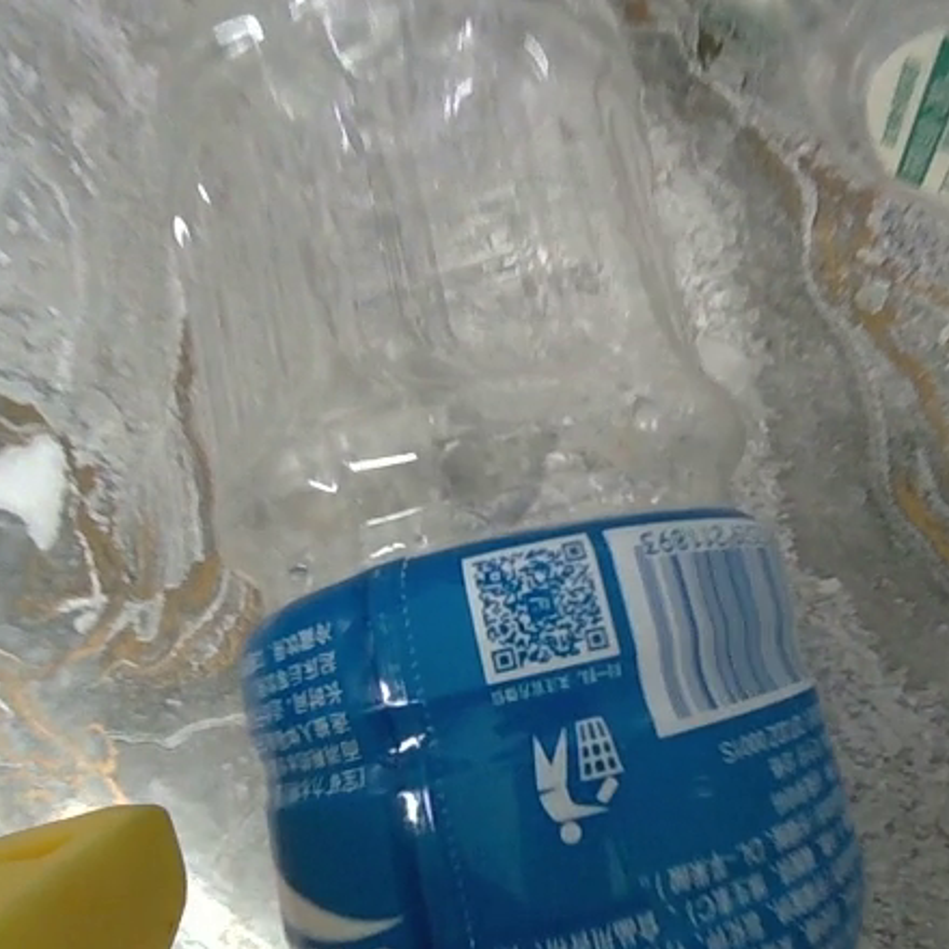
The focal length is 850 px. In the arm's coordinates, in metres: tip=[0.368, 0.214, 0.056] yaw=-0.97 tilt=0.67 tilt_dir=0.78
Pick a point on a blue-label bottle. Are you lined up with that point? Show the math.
Blue-label bottle: at (555, 755)
Spot straight below the gripper: (590, 837)
Error right in the picture ≈ 0.001 m
Error up in the picture ≈ 0.010 m
Picture right, in the arm's axes = (cos(yaw), sin(yaw)) = (cos(-0.97), sin(-0.97)) = (0.565, -0.825)
Picture up, in the arm's axes = (-sin(yaw), cos(yaw)) = (0.825, 0.565)
Move = error right * picture right + error up * picture up = 0.001 * (0.565, -0.825) + 0.010 * (0.825, 0.565) = (0.009, 0.005) m
New position = tip + move = (0.368, 0.214) + (0.009, 0.005) = (0.377, 0.219) m
Distance to move = sqrt(0.009^2 + 0.005^2) = 0.010 m
Lined up (within 0.02 m)? 0.010 < 0.02, so yes
